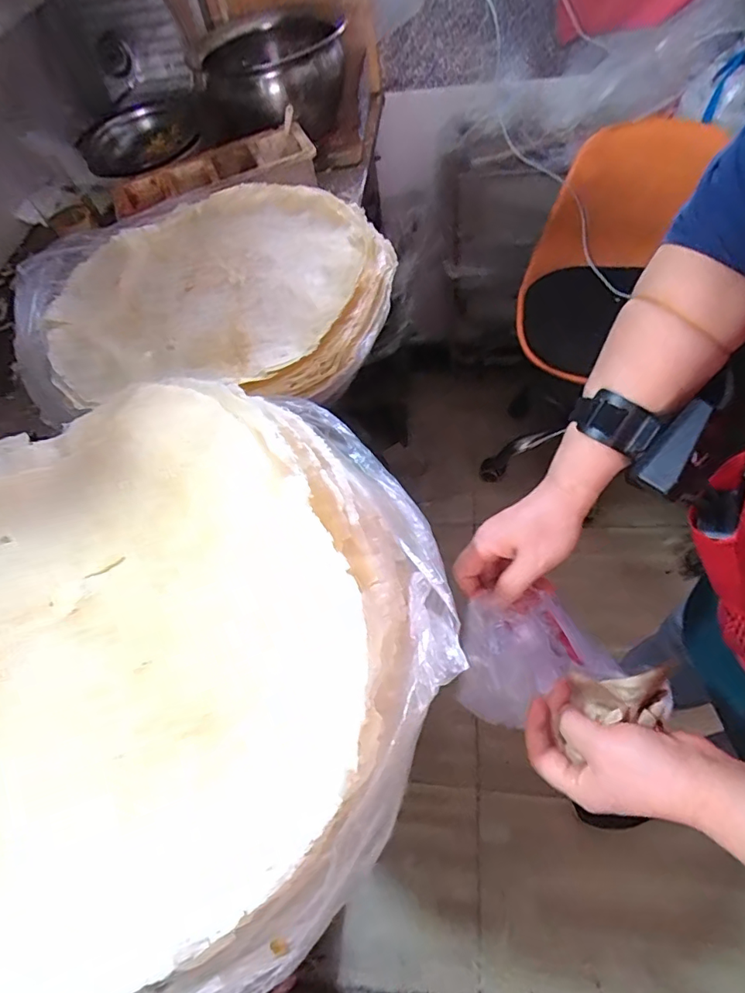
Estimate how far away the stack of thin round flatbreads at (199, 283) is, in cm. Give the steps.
Edge pixels: (50, 303), (392, 289)
Physical span ≈ 38.0 cm
Span in the image = √((392 - 50)² + (303 - 289)²) = 342 px
Focal length ≈ 510 px
Distance from the camera = focal length × physical span / span in the image = 510 × 38.0 / 342 = 56.7 cm
